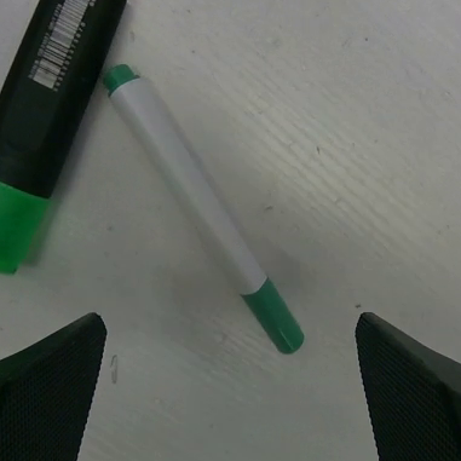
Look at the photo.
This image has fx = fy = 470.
Looking through the camera, the green highlighter at x=41, y=104 is about 152 mm away.
The lateral move that lines the hand up with the green highlighter at x=41, y=104 is 59 mm to the left.
